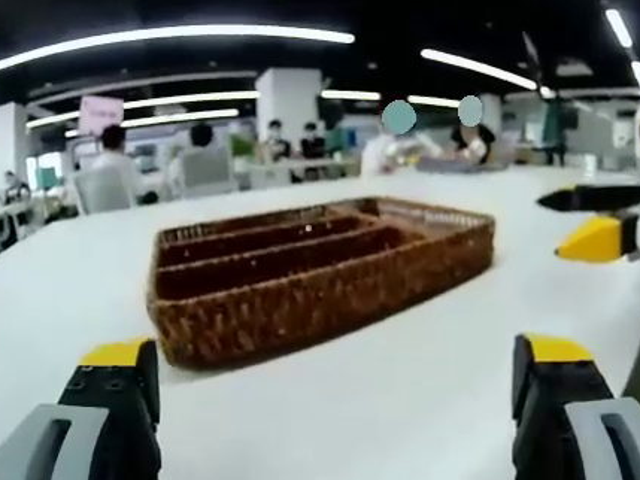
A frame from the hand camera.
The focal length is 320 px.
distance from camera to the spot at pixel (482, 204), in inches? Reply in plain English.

The camera is separated from the spot at pixel (482, 204) by 24.7 in.

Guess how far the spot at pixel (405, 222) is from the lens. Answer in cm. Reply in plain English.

In this image, the depth of the spot at pixel (405, 222) is roughly 46.0 cm.

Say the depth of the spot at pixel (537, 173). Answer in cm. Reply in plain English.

The depth of the spot at pixel (537, 173) is 113.3 cm.

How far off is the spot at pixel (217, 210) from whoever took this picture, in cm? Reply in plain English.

The spot at pixel (217, 210) lies at roughly 79.6 cm from the camera.

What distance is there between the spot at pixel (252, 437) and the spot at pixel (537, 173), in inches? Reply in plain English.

The spot at pixel (252, 437) and the spot at pixel (537, 173) are 57.3 in apart.

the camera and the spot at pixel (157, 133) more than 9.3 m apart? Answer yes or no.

no

